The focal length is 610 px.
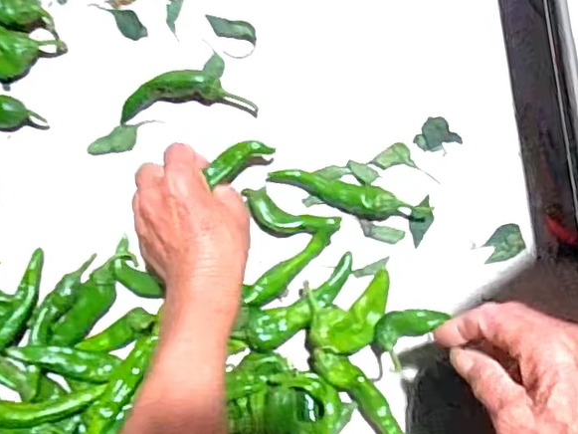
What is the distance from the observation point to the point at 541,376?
1.035ft

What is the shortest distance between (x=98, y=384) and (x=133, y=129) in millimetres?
213

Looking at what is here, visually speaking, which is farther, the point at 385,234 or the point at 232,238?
the point at 385,234

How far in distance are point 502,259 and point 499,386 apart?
0.174m

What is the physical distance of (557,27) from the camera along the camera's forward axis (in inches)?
16.57

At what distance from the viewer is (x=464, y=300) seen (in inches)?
19.53

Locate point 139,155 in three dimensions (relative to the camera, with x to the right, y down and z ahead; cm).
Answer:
(-12.5, -5.1, 51.3)

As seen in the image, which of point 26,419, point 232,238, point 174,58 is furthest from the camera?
point 174,58

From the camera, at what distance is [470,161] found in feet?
1.627

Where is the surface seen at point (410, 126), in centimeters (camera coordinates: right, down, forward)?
(10.0, -7.4, 50.1)

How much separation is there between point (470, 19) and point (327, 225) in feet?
0.699

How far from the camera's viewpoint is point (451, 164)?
1.630ft

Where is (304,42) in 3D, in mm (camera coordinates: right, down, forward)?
(14, -150, 523)

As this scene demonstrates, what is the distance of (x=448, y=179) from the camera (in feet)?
1.627

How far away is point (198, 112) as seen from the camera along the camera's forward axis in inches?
20.32

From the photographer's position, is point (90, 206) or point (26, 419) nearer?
point (26, 419)

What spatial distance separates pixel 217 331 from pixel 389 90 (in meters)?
0.263

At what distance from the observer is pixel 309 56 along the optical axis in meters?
0.523

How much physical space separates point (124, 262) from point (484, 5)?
1.213 feet

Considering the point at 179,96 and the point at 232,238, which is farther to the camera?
the point at 179,96

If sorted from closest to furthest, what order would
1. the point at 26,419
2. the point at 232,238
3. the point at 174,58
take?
the point at 232,238 < the point at 26,419 < the point at 174,58

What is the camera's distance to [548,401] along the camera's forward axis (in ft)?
1.001

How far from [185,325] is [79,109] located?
260mm
